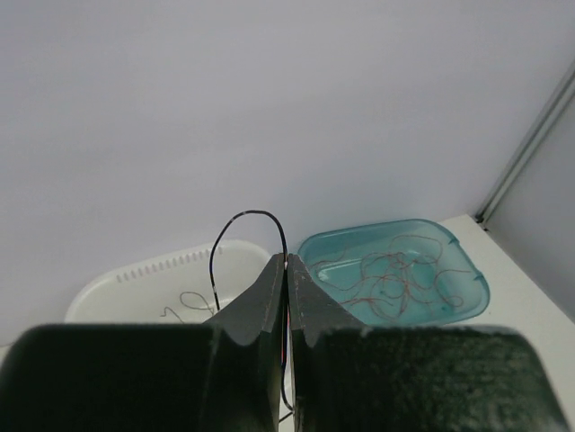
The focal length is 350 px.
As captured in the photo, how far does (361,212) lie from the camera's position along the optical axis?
0.769 meters

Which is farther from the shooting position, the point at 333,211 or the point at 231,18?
the point at 333,211

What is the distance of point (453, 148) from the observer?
73.1cm

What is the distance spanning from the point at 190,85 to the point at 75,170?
188 mm

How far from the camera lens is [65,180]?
462mm

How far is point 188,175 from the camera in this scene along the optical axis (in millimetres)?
531

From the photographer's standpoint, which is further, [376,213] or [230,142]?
[376,213]

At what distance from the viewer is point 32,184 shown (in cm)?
44.8

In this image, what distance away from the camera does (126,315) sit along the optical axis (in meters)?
0.643

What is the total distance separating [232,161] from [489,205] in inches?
29.46

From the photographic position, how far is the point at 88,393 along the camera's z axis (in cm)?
3.0

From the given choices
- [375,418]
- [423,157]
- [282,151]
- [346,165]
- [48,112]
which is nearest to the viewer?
[375,418]

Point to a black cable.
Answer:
(234, 218)

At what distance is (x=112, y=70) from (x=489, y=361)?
459mm

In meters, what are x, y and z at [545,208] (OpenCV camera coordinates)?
(0.601, -0.031, 0.818)

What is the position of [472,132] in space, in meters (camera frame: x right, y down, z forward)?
(0.373, -0.181, 0.715)

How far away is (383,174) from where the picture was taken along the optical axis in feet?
2.303

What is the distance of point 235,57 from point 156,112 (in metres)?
0.122
